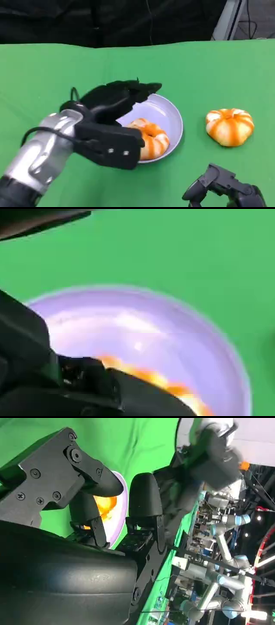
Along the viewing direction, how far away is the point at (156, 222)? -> Approximately 0.47 metres
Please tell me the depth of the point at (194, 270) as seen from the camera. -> Approximately 0.40 metres
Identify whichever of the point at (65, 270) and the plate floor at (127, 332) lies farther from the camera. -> The point at (65, 270)
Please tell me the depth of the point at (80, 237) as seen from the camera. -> Approximately 0.44 metres
